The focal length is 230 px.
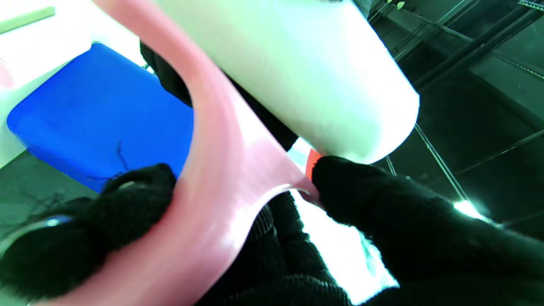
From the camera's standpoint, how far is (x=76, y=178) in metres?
0.403

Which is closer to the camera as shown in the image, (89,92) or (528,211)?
(89,92)

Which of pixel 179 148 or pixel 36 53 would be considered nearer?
pixel 36 53

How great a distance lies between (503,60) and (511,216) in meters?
2.095

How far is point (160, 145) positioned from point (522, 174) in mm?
3388

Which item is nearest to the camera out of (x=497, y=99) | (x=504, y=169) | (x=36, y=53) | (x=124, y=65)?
(x=36, y=53)

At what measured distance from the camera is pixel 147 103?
0.382 m

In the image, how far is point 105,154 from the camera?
0.333 metres

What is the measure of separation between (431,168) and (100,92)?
10.278ft

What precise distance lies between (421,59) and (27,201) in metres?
4.364

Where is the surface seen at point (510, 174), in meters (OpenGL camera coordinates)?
(2.548, -0.178, -2.358)

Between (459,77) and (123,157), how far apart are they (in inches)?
166.96

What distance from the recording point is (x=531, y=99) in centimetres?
266.4

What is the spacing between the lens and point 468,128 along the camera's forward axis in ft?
9.119

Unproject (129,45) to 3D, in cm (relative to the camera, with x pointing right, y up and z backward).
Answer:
(-28.6, 23.6, -48.9)

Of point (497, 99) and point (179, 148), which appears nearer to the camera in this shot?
point (179, 148)

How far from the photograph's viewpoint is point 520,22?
278.0 centimetres

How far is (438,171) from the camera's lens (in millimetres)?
2564

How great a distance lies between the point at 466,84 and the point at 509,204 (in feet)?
5.572

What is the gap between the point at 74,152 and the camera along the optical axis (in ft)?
1.046

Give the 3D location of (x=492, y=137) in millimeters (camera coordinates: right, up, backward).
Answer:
(2587, 224, -2596)

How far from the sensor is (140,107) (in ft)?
1.228

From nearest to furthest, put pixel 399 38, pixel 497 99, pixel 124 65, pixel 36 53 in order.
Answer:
pixel 36 53, pixel 124 65, pixel 497 99, pixel 399 38
